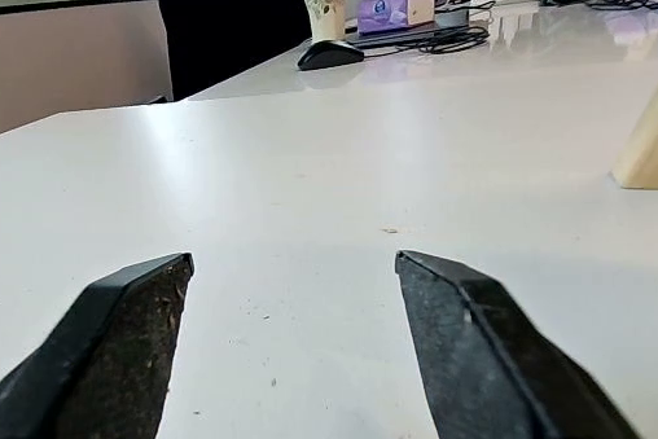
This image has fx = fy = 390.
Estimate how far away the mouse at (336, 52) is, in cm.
58.5
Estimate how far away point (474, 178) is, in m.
0.209
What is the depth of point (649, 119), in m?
0.165
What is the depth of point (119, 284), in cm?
7.3
